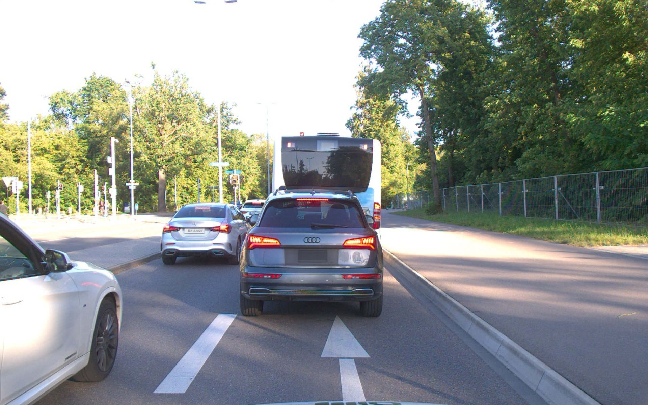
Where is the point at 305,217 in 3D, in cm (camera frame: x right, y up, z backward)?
(-29, -21, -657)

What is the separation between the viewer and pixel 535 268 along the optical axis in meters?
10.3

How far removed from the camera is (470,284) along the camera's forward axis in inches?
343

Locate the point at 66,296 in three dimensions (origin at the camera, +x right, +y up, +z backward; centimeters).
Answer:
(-182, -65, -378)

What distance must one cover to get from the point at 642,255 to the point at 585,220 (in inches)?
377

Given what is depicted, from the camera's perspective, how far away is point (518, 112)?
1377 inches

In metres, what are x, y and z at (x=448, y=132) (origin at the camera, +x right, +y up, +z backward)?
(10.31, 5.53, -47.34)

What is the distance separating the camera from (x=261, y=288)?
21.4ft

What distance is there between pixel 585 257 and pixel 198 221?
27.8 ft

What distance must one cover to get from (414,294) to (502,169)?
105 ft

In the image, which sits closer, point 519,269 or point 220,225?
point 519,269

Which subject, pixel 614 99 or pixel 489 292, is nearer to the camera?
pixel 489 292

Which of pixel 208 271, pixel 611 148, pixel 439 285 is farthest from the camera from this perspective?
pixel 611 148

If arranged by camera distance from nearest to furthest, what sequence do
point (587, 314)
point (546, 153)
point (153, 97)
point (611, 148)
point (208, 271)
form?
point (587, 314) → point (208, 271) → point (611, 148) → point (546, 153) → point (153, 97)

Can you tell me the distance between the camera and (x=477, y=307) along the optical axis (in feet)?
22.9

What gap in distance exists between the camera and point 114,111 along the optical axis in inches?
3030

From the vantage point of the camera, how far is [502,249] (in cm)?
1394

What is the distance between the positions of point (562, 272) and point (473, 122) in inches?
1247

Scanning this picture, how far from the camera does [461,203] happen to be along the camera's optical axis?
1692 inches

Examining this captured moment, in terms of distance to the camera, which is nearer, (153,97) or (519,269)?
(519,269)

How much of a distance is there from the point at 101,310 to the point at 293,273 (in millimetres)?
2431

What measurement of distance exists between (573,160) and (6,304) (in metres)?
24.5

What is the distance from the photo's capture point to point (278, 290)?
6.50m
